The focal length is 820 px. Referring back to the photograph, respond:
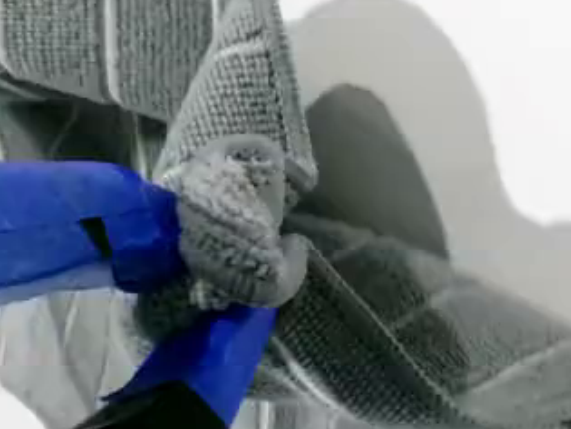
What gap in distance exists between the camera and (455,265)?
21.8 centimetres

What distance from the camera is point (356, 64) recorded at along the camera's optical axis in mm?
238

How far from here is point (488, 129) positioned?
0.685 feet

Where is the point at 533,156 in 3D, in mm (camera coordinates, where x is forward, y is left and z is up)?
(200, -62, 14)

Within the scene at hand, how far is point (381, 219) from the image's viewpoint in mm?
235

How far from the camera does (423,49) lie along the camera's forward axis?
0.221m

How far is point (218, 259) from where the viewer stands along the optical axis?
0.117 meters

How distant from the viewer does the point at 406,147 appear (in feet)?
0.746

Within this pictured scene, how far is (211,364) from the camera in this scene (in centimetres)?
10.9

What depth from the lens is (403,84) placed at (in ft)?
0.743

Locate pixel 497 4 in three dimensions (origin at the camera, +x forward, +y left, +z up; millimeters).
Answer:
(203, -53, 53)
